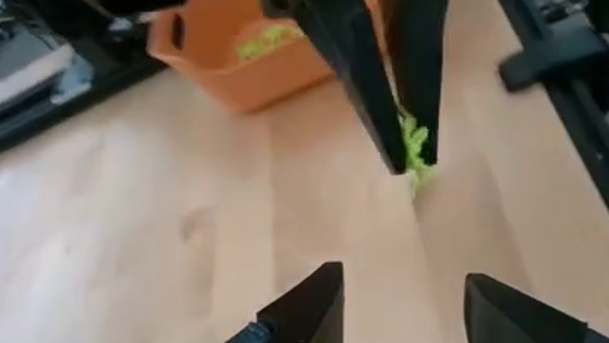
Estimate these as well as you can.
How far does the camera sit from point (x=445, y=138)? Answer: Roughly 288 millimetres.
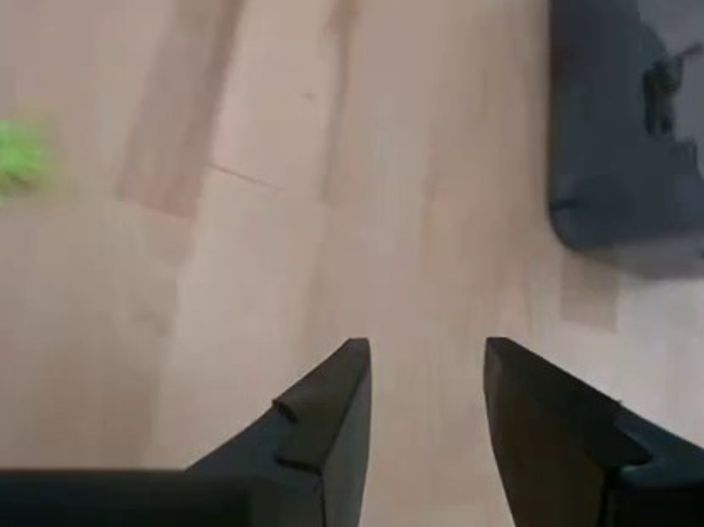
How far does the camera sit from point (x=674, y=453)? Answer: Roughly 60 millimetres.
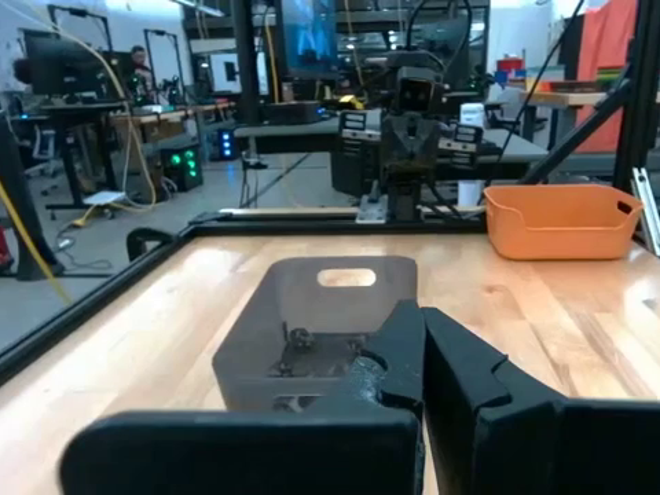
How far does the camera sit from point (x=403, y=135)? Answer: Roughly 551 millimetres.
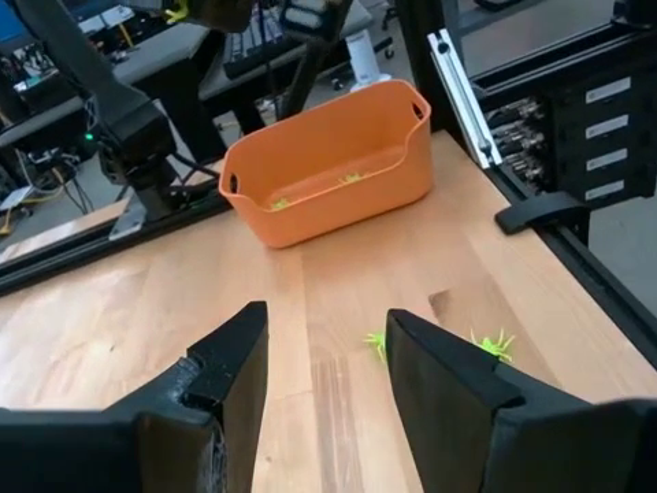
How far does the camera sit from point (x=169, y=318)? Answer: Roughly 423 millimetres.
